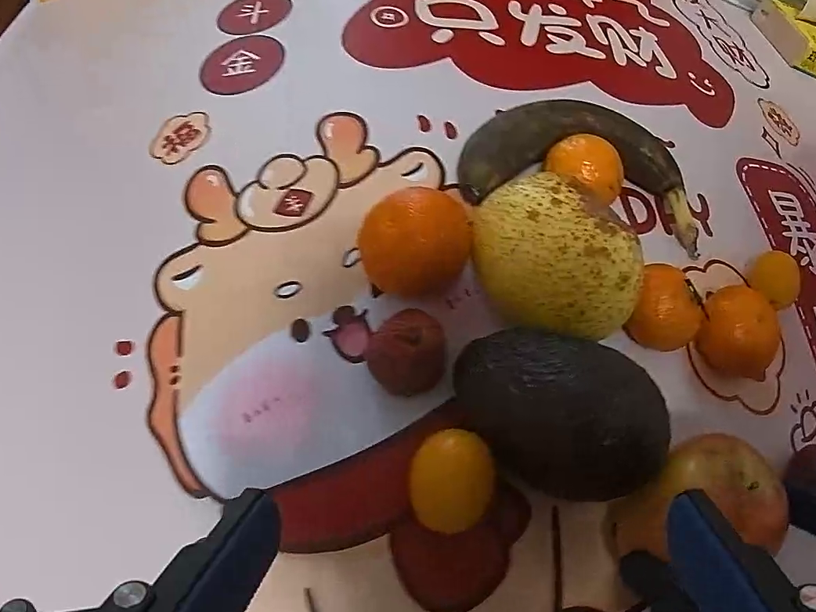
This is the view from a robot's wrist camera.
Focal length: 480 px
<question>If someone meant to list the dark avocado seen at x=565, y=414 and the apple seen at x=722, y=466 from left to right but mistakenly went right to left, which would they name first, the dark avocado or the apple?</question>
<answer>The apple.</answer>
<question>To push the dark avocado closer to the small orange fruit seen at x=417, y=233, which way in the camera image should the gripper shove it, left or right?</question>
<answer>Left.</answer>
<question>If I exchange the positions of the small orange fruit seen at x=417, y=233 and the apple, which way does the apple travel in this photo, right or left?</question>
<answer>Left.</answer>
